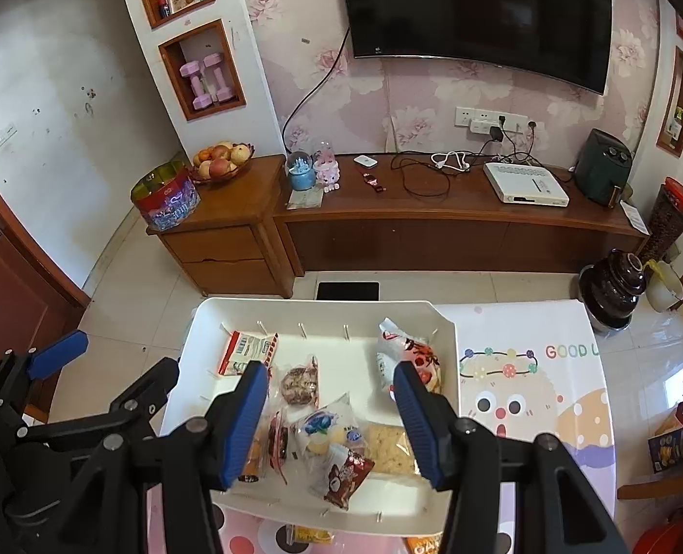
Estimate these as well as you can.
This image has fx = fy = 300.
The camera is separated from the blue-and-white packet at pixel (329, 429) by 0.285 metres.
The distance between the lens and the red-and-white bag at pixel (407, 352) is 0.310 metres.
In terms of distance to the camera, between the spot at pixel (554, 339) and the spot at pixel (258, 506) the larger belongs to the spot at pixel (554, 339).
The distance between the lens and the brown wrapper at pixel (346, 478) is 0.257 metres.
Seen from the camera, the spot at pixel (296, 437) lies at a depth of 0.294 metres.
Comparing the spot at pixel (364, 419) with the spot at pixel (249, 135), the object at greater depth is the spot at pixel (249, 135).
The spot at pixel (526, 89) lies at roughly 0.865 metres from the camera.
